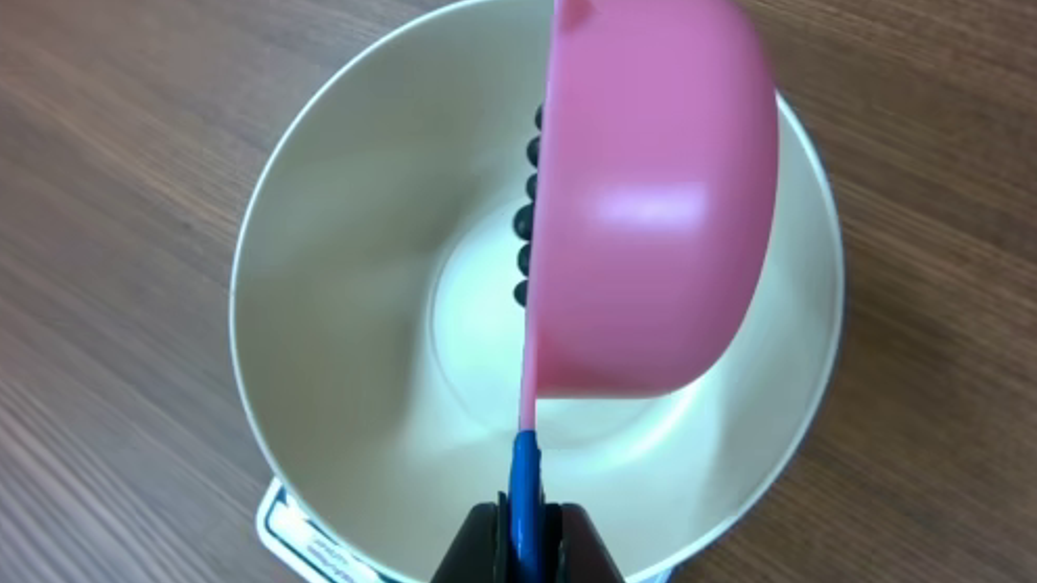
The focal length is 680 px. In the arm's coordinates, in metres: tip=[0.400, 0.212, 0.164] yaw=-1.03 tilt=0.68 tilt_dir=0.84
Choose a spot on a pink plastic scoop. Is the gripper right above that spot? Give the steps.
Pink plastic scoop: pixel (653, 207)
Going straight down, the gripper lands at: (623, 483)
Offset right in the picture ≈ 0.019 m
Offset up in the picture ≈ 0.045 m
Picture right, in the arm's axes = (cos(yaw), sin(yaw)) = (cos(-1.03), sin(-1.03)) = (0.515, -0.857)
Picture up, in the arm's axes = (-sin(yaw), cos(yaw)) = (0.857, 0.515)
Move = offset right × picture right + offset up × picture up = 0.019 × (0.515, -0.857) + 0.045 × (0.857, 0.515) = (0.048, 0.007) m
Goal = tip + move = (0.400, 0.212) + (0.048, 0.007) = (0.448, 0.219) m
Length of the move = √(0.048² + 0.007²) = 0.049 m
Lined up (within 0.02 m)? 0.049 ≥ 0.02, so no
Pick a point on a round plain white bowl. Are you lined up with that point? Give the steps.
Round plain white bowl: pixel (329, 268)
Going straight down, the gripper lands at: (623, 483)
Offset right in the picture ≈ -0.096 m
Offset up in the picture ≈ 0.069 m
Picture right, in the arm's axes = (cos(yaw), sin(yaw)) = (cos(-1.03), sin(-1.03)) = (0.515, -0.857)
Picture up, in the arm's axes = (-sin(yaw), cos(yaw)) = (0.857, 0.515)
Move = offset right × picture right + offset up × picture up = -0.096 × (0.515, -0.857) + 0.069 × (0.857, 0.515) = (0.010, 0.118) m
Goal = tip + move = (0.400, 0.212) + (0.010, 0.118) = (0.410, 0.330) m
Length of the move = √(0.010² + 0.118²) = 0.118 m
Lined up (within 0.02 m)? 0.118 ≥ 0.02, so no
